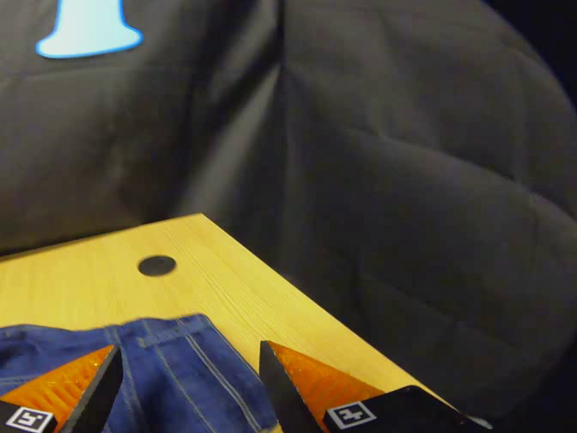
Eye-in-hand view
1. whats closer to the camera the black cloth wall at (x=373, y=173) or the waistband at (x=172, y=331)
the waistband
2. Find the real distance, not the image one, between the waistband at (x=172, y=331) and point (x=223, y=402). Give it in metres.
~0.090 meters
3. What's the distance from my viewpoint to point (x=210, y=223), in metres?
~0.515 meters
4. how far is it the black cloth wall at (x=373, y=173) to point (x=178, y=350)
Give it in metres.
~0.594 meters
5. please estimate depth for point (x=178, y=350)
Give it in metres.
~0.190 meters
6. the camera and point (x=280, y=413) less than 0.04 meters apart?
nope
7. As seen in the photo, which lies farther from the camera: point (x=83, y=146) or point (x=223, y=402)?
point (x=83, y=146)
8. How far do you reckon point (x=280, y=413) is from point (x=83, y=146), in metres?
~0.454 meters
